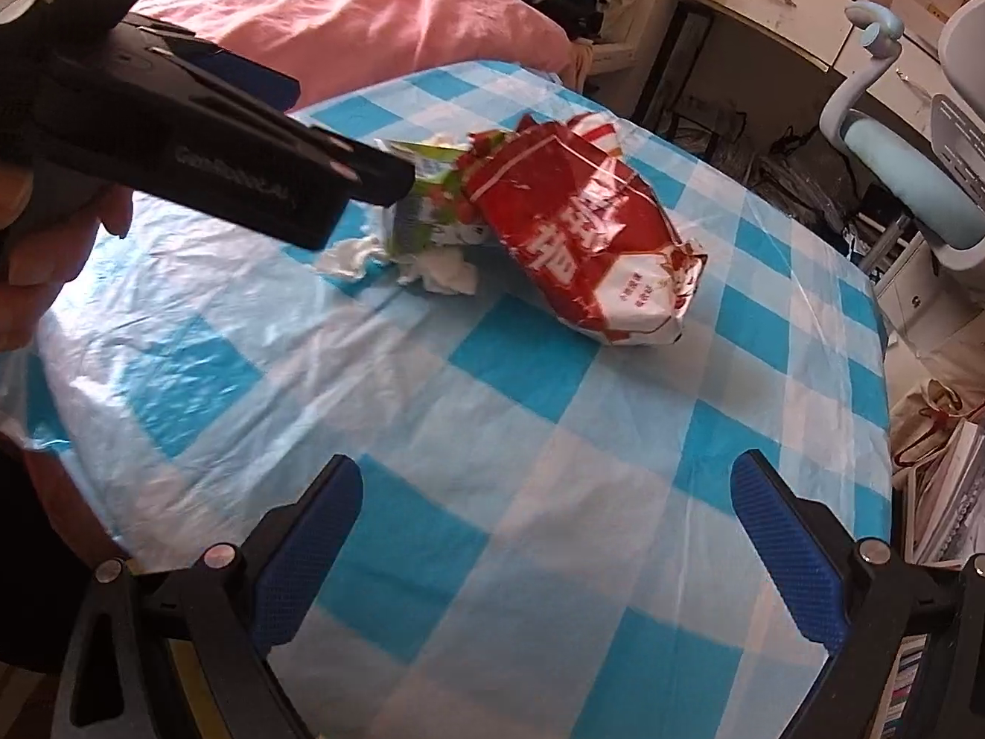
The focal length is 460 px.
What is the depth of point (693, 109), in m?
1.31
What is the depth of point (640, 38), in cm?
87.7
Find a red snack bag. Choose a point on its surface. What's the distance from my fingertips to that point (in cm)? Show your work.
Where the fingertips would meet: pixel (549, 458), depth ≈ 12.9 cm
Red snack bag: pixel (572, 213), depth ≈ 20.6 cm
Ahead = object depth − fingertip depth = 20.6 − 12.9 = 7.7 cm
Right of the fingertips ≈ 1.1 cm
Down from the fingertips ≈ -9.1 cm
Straight-line distance = √(ahead² + right² + down²) = √(7.7² + 1.1² + (-9.1)²) = 12.0 cm
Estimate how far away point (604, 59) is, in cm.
80.1
